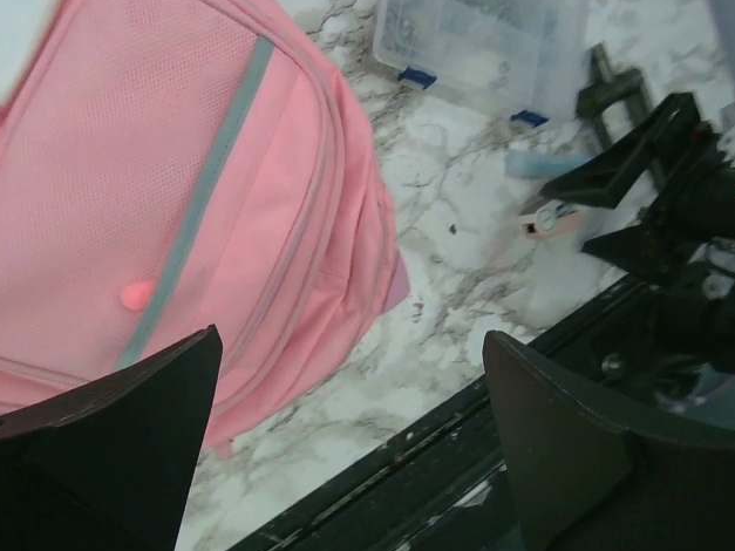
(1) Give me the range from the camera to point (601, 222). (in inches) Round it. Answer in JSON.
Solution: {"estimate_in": 20}
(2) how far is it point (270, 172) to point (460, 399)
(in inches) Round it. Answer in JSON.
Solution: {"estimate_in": 11}
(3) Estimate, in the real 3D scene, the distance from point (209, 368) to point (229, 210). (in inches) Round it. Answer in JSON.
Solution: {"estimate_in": 5}
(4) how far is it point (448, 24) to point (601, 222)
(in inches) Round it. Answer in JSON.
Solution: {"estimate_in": 11}
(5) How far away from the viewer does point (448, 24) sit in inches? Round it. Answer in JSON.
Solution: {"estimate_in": 15}
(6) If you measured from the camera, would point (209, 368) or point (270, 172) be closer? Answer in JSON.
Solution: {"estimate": "point (209, 368)"}
